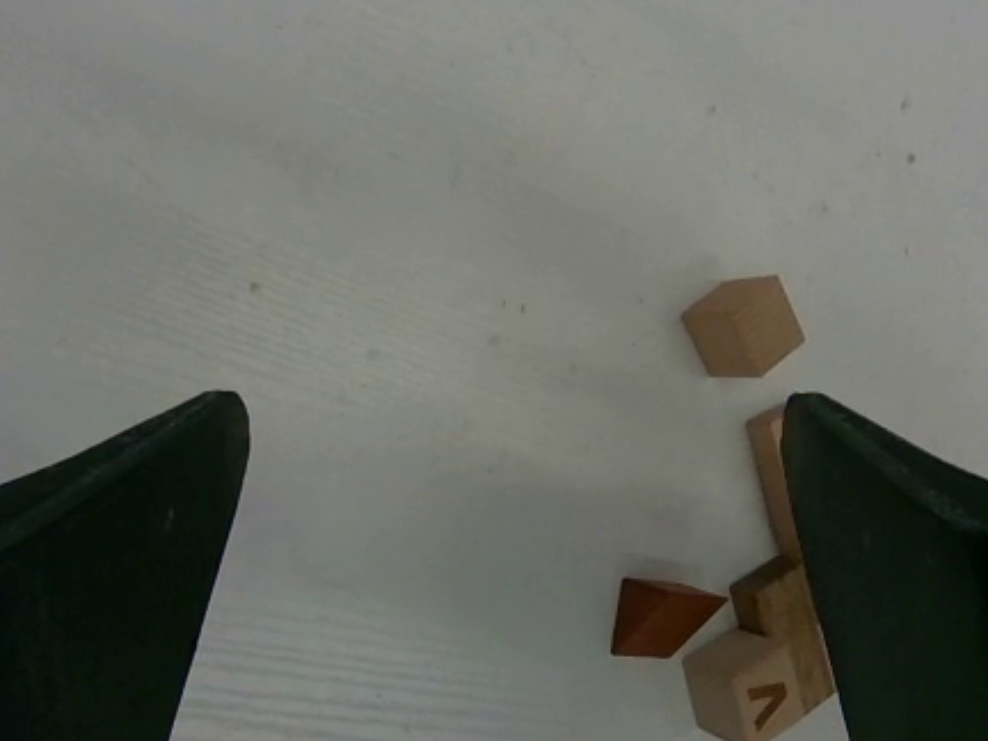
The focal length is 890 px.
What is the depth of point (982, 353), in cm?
45.9
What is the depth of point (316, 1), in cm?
29.1
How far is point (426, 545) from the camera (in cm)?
29.7
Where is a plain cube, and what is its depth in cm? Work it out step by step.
Location: (742, 325)
Edges: (695, 350), (790, 306)
Apparent span = sqrt((790 - 695)^2 + (350 - 306)^2) = 105 px
Real span ≈ 4.1 cm
Distance from the camera = focal length * real span / apparent span = 890 * 4.1 / 105 = 34.8 cm
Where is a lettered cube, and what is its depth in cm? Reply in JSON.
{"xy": [758, 689], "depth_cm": 32.9}
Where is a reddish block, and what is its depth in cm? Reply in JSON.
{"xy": [662, 618], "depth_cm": 32.6}
